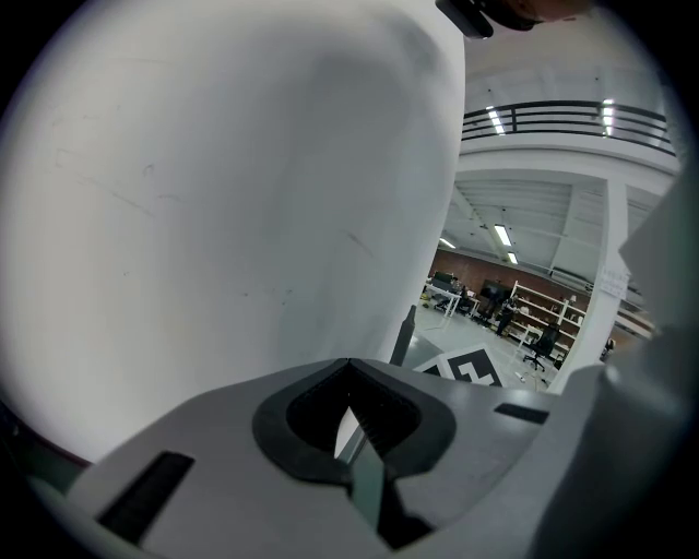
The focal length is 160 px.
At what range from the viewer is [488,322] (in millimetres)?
4697

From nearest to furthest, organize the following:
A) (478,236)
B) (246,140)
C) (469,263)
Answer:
1. (246,140)
2. (478,236)
3. (469,263)

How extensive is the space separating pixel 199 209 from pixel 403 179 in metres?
0.227

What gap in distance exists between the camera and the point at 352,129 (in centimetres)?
14.0

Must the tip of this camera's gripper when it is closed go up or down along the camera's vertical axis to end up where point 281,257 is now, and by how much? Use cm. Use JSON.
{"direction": "up", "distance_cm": 7.4}

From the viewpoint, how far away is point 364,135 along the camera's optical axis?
148mm

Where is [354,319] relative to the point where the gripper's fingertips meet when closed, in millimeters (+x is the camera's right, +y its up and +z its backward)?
(2, -1, -108)

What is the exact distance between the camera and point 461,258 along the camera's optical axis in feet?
19.595

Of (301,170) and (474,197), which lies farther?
(474,197)

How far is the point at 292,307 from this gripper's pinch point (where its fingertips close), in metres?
0.092

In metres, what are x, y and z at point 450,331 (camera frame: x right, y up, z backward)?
(2.419, -1.222, -3.380)

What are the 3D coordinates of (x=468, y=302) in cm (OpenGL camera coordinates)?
(480.6, -94.9, -564.4)

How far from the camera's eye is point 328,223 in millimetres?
163

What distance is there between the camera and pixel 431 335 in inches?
115.37

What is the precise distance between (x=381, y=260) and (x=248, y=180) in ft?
0.563

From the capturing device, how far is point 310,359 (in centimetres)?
19.9

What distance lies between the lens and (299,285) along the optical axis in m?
0.167

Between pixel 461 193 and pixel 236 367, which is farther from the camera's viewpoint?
pixel 461 193

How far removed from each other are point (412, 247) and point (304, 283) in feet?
0.545

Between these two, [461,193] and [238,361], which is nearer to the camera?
[238,361]

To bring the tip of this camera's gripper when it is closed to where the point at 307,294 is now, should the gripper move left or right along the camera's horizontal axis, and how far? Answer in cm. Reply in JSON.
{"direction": "left", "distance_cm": 5.0}

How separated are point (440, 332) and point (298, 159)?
3880 millimetres

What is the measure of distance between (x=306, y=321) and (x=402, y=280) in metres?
0.153

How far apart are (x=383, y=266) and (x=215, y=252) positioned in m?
0.190

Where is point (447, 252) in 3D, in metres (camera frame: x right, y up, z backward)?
(4.388, 1.155, -6.502)

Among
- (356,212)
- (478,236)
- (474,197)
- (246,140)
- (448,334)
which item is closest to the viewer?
(246,140)

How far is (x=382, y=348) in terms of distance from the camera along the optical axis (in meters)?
0.271
